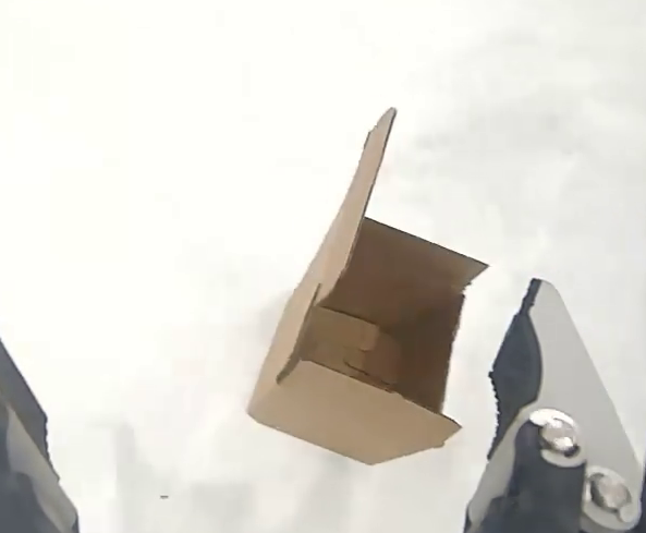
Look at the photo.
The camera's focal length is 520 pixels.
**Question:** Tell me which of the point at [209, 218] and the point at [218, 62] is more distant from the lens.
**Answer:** the point at [218, 62]

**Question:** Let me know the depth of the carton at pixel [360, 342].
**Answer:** 32.5 centimeters

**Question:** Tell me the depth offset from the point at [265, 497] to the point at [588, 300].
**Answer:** 12.3 centimeters

